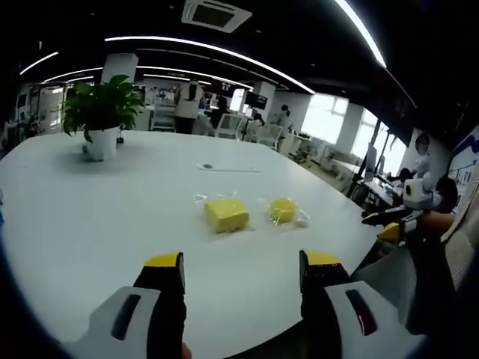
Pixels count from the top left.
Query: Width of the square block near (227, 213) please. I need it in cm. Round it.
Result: approx. 10cm
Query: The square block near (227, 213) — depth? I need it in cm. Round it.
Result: approx. 34cm
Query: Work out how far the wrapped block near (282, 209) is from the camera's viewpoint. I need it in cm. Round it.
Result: approx. 42cm
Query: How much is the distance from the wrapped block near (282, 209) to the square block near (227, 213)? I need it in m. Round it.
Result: approx. 0.17m
